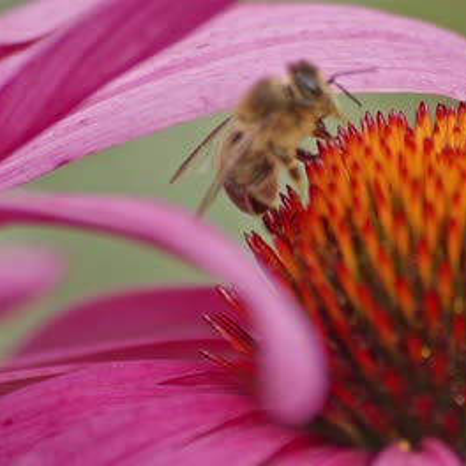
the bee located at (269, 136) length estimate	1.5cm
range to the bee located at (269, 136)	22.1cm
